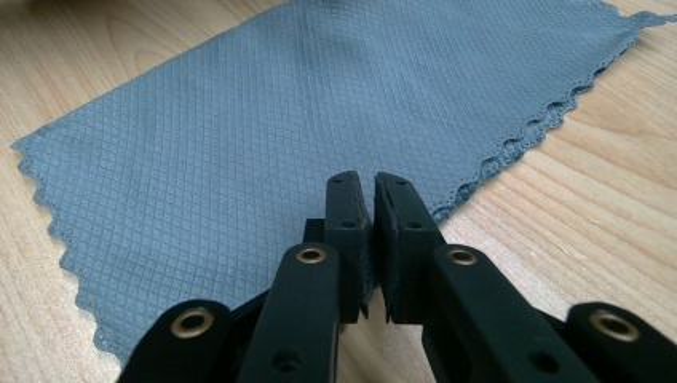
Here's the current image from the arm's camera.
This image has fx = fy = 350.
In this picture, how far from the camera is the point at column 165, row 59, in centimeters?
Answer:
15.0 centimeters.
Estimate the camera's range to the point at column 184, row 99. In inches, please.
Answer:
5.4 inches.
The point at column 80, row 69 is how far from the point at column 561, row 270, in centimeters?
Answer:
19.9 centimeters.
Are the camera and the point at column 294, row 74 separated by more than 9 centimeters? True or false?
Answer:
True.
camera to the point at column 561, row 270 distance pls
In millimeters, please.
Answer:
107 millimeters.
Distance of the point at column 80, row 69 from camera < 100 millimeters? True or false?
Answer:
False.
